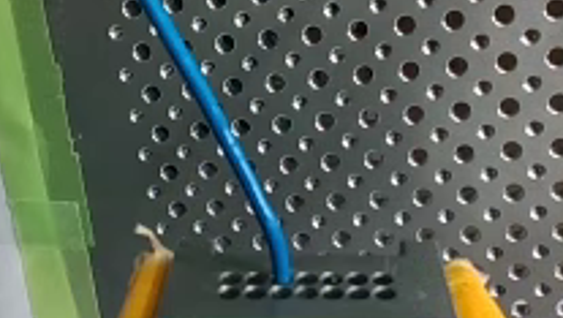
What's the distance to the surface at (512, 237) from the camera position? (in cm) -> It's 37.4 centimeters away.
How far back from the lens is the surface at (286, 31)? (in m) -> 0.357 meters.
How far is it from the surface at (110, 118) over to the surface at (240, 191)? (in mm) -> roughly 71 millimeters
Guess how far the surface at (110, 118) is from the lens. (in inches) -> Around 15.4 inches.
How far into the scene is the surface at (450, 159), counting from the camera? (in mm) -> Around 363 millimeters.
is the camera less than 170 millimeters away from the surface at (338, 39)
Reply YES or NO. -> NO
